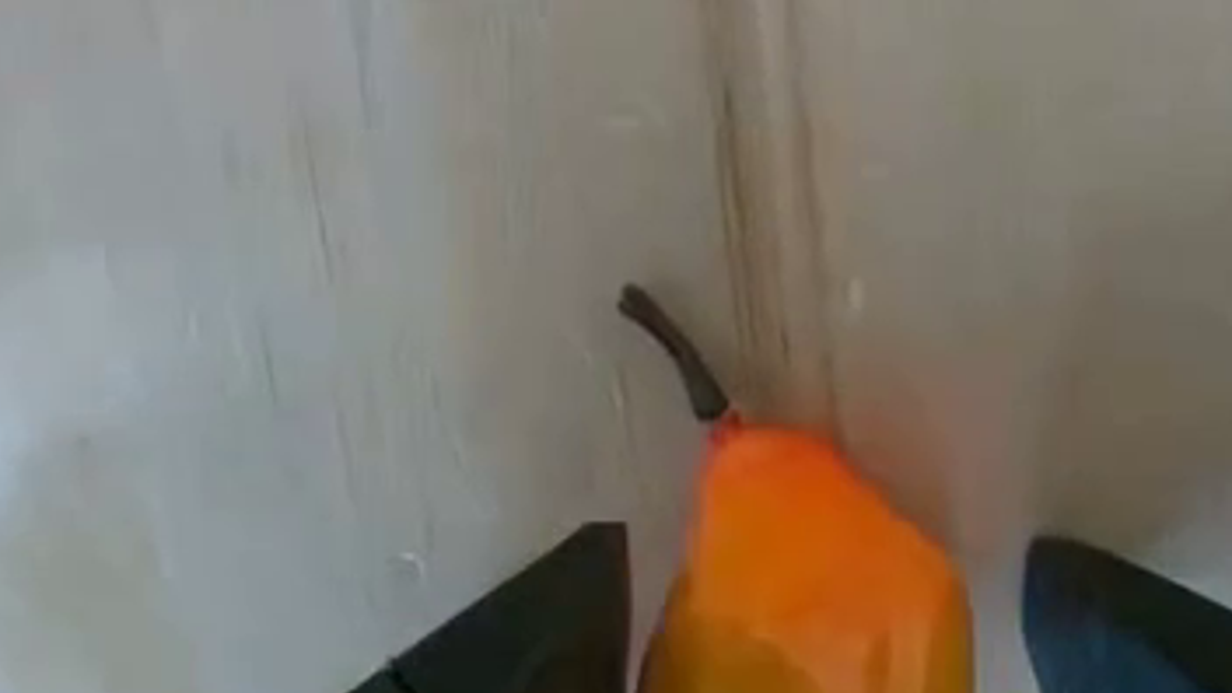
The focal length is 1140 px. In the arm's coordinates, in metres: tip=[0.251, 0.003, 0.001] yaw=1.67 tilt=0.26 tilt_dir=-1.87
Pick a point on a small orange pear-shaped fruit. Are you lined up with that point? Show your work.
Small orange pear-shaped fruit: at (803, 642)
Where the gripper would land: (836, 576)
Error right in the image ≈ 0.000 m
Error up in the image ≈ 0.001 m
Image right, in the arm's axes = (cos(yaw), sin(yaw)) = (cos(1.67), sin(1.67)) = (-0.099, 0.995)
Image up, in the arm's axes = (-sin(yaw), cos(yaw)) = (-0.995, -0.099)
Move = error right × image right + error up × image up = 0.000 × (-0.099, 0.995) + 0.001 × (-0.995, -0.099) = (-0.001, 0.000) m
Goal = tip + move = (0.251, 0.003) + (-0.001, 0.000) = (0.250, 0.003) m
Length of the move = √((-0.001)² + 0.000²) = 0.001 m
Lined up (within 0.02 m)? 0.001 < 0.02, so yes
